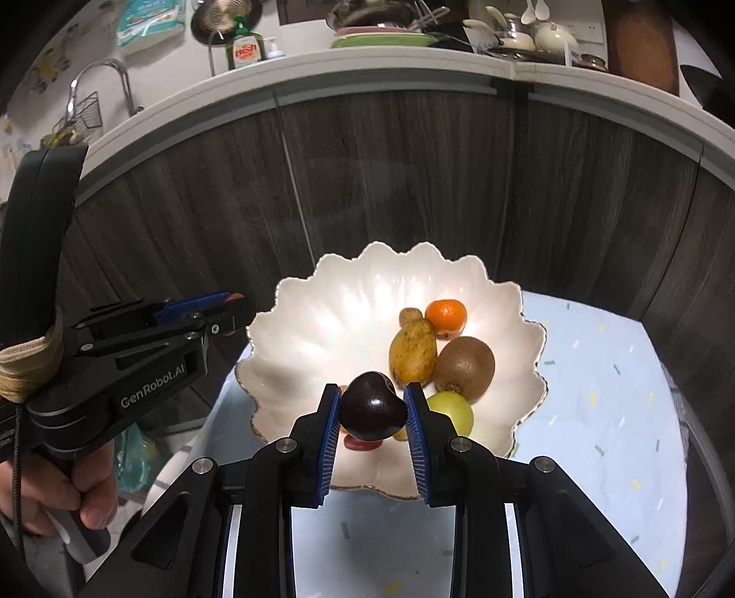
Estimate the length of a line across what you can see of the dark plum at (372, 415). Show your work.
Real span ≈ 2.7 cm
Opposite edges: (351, 382), (388, 438)
Span in pixels = √((388 - 351)² + (438 - 382)²) = 67 px
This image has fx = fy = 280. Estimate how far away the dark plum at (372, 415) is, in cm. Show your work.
Distance = focal length · real span / span in pixels = 280 · 2.7 / 67 = 11.3 cm
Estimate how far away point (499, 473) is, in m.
0.06
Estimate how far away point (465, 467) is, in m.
0.07
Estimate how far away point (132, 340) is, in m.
0.09
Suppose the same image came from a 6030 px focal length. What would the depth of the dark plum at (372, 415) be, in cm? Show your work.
Distance = focal length · real span / span in pixels = 6030 · 2.7 / 67 = 243.0 cm
